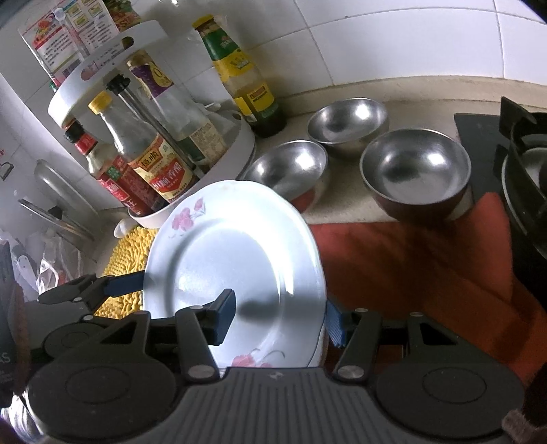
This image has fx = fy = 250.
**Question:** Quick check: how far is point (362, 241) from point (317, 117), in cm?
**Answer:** 20 centimetres.

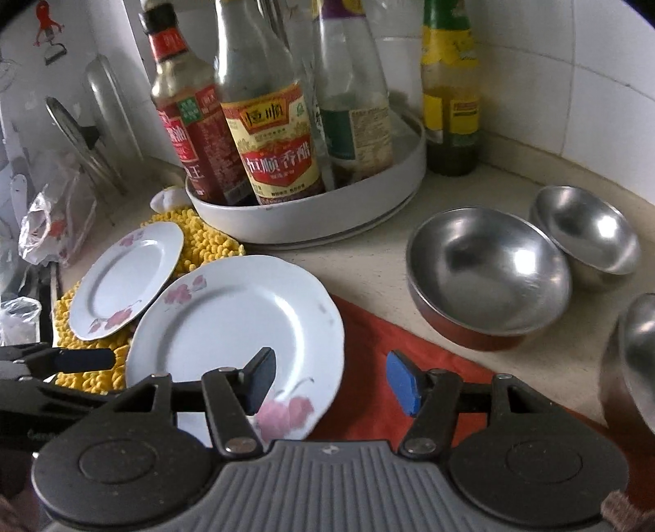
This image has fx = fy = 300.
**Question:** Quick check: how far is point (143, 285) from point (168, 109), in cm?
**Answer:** 17 centimetres.

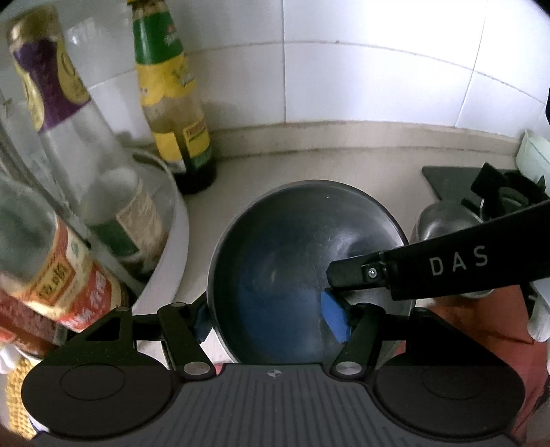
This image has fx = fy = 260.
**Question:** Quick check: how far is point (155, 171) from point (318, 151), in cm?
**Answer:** 23 centimetres.

